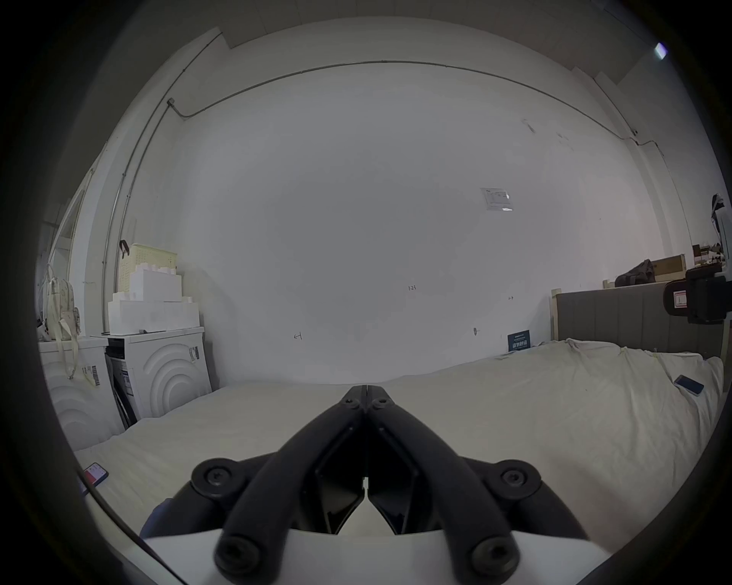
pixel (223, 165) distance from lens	1.21 m
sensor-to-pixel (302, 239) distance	1.16 m
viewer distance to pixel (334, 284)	1.14 m
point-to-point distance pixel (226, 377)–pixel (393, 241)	1.32 m
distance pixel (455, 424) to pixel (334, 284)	0.86 m
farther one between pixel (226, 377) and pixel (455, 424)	pixel (226, 377)
